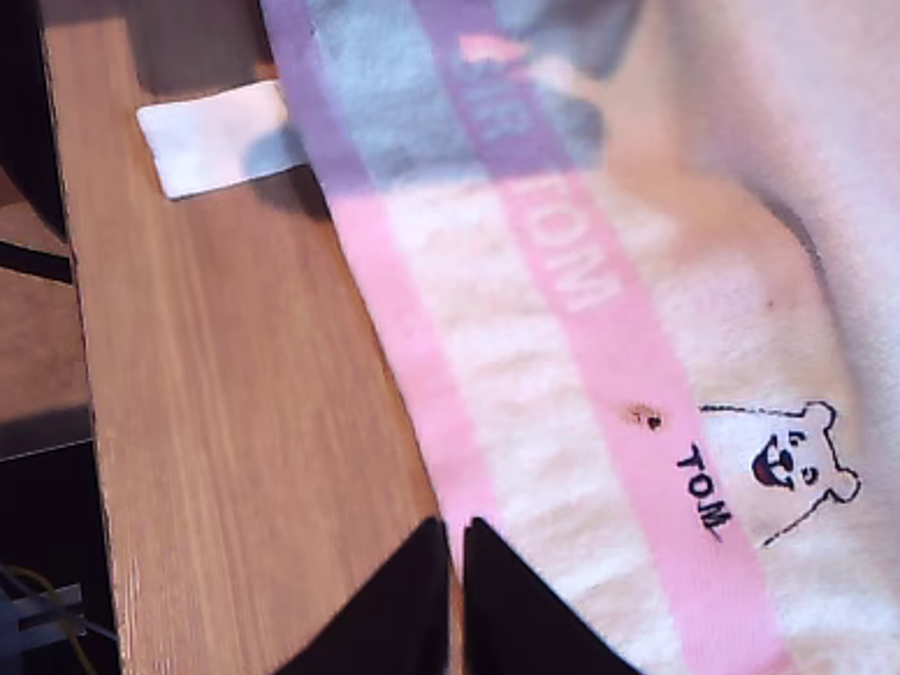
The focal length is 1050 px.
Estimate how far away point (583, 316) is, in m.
0.26
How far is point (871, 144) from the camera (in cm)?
25.5
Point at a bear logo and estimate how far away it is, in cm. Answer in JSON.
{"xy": [780, 469], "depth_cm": 24.4}
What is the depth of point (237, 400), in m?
0.25
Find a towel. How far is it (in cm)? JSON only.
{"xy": [743, 186], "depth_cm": 26.7}
